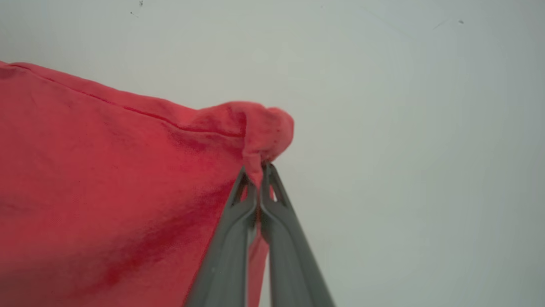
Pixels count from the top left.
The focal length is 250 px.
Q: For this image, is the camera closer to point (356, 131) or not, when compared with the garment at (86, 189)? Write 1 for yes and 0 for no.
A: 0
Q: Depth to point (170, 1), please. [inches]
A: About 10.6 in.
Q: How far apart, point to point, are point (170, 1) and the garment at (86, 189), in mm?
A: About 219 mm.
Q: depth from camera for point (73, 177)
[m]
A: About 0.189 m.
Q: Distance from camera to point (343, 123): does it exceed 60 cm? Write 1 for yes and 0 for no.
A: 0
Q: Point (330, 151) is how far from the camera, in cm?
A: About 26.0 cm.
